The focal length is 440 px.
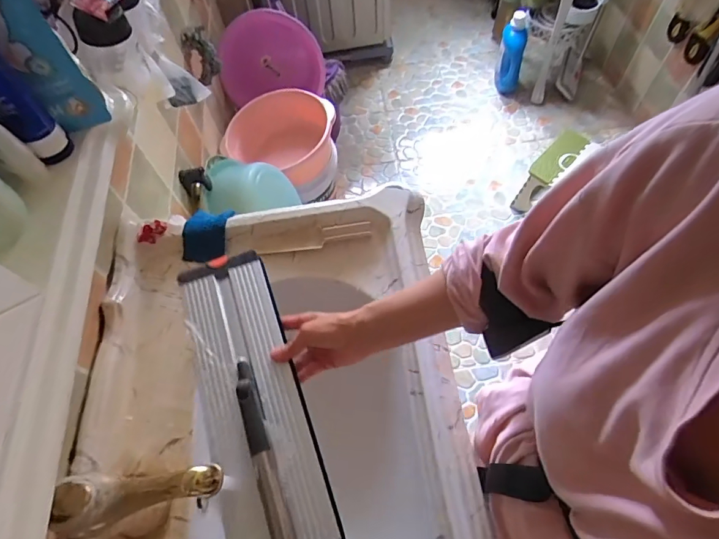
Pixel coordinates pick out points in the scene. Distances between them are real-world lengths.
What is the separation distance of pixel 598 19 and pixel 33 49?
2.343 m

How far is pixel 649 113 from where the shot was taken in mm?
1812

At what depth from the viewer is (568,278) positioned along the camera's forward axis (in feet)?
1.241

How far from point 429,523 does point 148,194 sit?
32.07 inches

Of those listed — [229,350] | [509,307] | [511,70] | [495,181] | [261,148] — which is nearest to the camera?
[509,307]

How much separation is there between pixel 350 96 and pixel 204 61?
3.578ft

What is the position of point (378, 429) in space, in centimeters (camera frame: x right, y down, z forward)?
(3.8, 31.3, 86.4)

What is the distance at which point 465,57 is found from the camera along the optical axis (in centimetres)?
240.1

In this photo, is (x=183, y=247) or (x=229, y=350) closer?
(x=229, y=350)

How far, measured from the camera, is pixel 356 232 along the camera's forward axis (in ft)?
2.340

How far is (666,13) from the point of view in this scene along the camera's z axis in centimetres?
181.5

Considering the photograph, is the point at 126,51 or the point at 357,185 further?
the point at 357,185

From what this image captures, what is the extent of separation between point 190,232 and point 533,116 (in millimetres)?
1839

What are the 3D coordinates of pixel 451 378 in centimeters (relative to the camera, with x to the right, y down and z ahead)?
(12.5, 14.8, 59.8)

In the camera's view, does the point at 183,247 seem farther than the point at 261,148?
No

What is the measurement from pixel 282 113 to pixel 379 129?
29.03 inches

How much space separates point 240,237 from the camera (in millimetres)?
711

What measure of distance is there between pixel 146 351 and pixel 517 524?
52.8 cm

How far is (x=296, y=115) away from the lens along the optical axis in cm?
145.3

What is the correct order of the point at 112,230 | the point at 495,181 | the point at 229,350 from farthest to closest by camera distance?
1. the point at 495,181
2. the point at 112,230
3. the point at 229,350

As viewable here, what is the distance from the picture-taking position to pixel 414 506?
844mm

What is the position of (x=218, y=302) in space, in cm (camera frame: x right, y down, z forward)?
(-18.4, 4.3, 58.0)

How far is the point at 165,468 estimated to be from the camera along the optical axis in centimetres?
56.6
